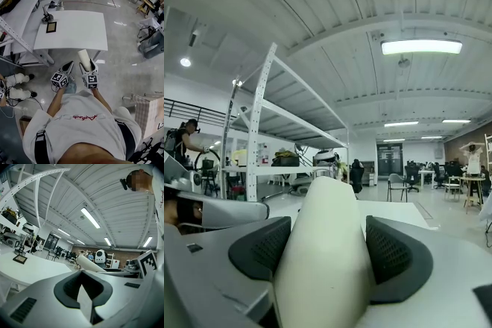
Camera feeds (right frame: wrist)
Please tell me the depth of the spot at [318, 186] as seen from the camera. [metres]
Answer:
0.121
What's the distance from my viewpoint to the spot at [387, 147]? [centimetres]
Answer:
481.3
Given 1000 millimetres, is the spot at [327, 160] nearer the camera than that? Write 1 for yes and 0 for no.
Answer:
0
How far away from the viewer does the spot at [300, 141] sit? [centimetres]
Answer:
165.8
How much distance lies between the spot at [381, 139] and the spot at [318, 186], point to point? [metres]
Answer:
5.534
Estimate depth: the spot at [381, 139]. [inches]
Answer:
192.7
